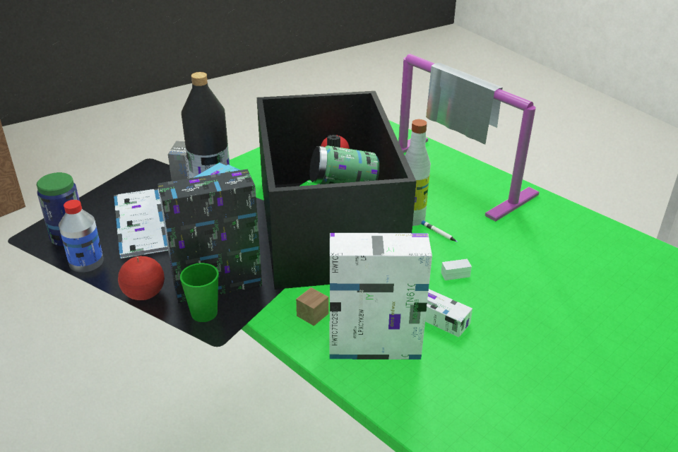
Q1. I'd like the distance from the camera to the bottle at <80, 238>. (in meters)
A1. 1.35m.

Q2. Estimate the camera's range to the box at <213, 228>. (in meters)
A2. 1.26m.

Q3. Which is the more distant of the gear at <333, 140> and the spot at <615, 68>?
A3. The spot at <615, 68>.

